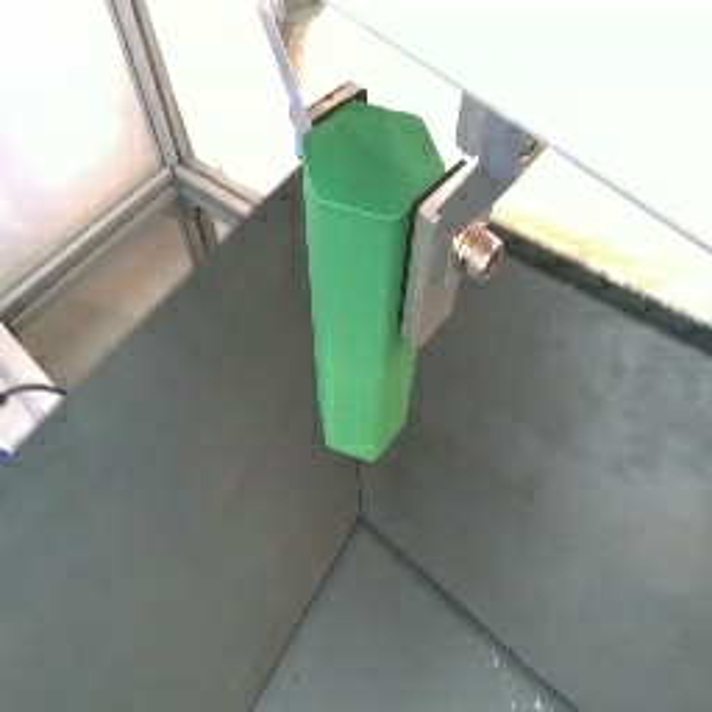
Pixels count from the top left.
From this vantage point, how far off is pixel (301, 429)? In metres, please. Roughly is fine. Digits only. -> 0.35
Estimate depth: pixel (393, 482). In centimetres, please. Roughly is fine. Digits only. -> 36
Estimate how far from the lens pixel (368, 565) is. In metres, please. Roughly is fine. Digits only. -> 0.37
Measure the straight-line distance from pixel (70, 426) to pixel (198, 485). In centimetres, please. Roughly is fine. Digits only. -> 8
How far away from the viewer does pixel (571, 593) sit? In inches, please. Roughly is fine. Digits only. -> 12
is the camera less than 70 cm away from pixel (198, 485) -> yes
